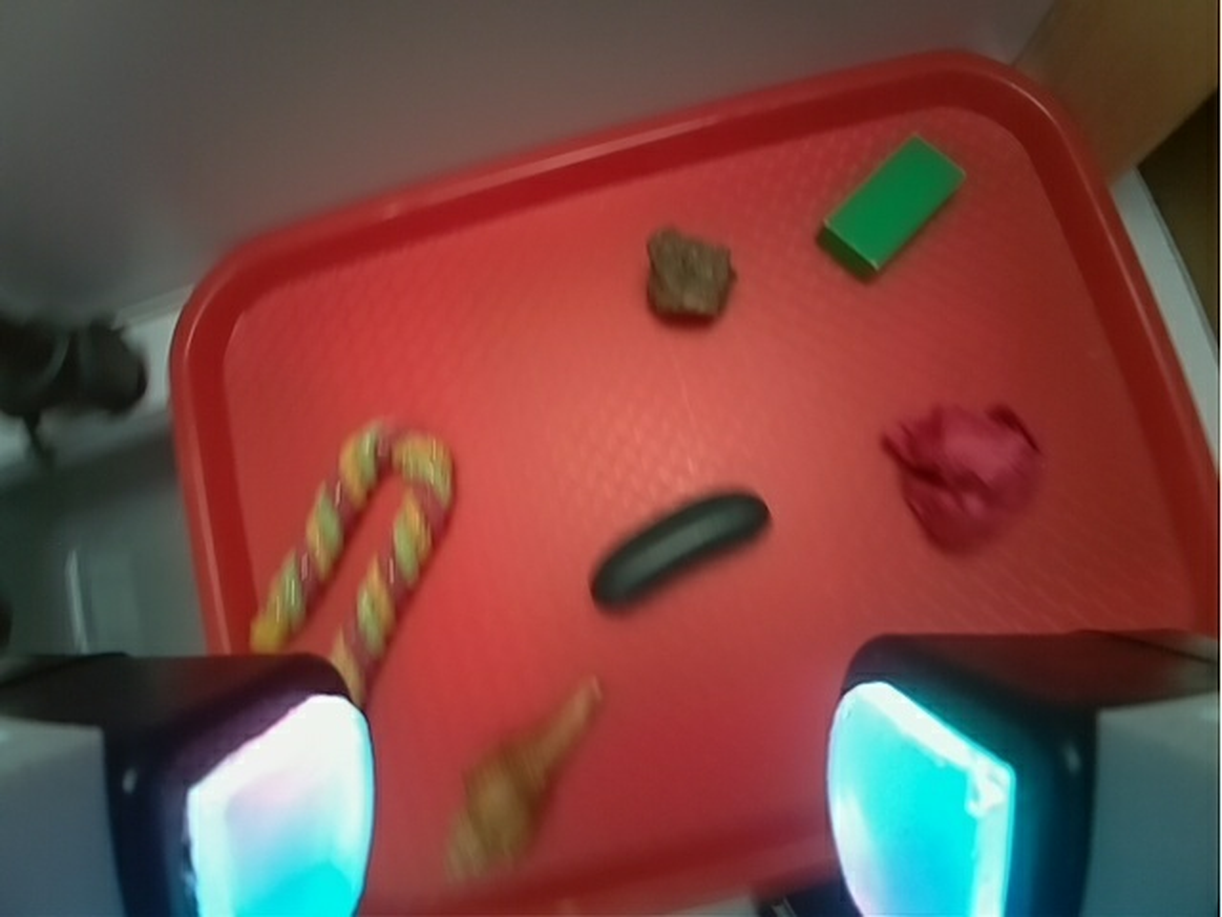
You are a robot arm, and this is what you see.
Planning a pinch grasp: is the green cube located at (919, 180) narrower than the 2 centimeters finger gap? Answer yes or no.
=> No
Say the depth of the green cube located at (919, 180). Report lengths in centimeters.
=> Roughly 25.5 centimeters.
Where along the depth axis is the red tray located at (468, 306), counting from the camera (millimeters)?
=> Depth: 277 millimeters.
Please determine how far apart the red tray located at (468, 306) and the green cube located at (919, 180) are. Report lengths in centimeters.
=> Looks like 19.9 centimeters.
